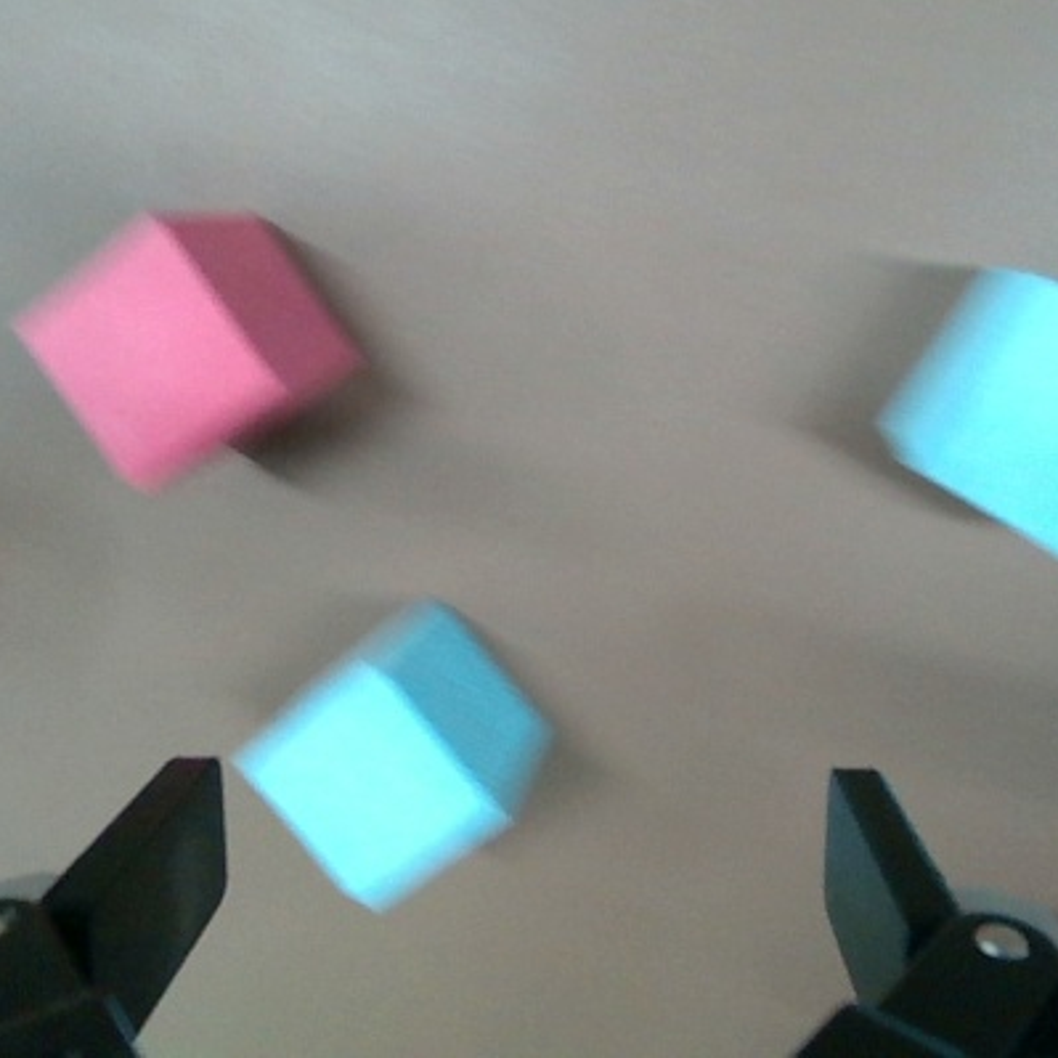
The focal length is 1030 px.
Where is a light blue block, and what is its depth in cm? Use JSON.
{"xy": [1046, 409], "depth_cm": 26.0}
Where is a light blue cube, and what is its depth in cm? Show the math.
Position in the image: (399, 764)
Opposite edges: (305, 844), (505, 674)
Size in the image = √((505 − 305)² + (844 − 674)²) = 262 px
Actual size ≈ 8.3 cm
Distance = focal length × actual size ÷ size in the image = 1030 × 8.3 ÷ 262 = 32.6 cm
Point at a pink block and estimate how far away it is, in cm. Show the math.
Position in the image: (186, 340)
Opposite edges: (75, 416), (296, 260)
Size in the image = √((296 − 75)² + (416 − 260)²) = 271 px
Actual size ≈ 8.4 cm
Distance = focal length × actual size ÷ size in the image = 1030 × 8.4 ÷ 271 = 31.9 cm
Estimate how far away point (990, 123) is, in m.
0.30
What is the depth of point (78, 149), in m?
0.35
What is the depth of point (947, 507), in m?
0.33
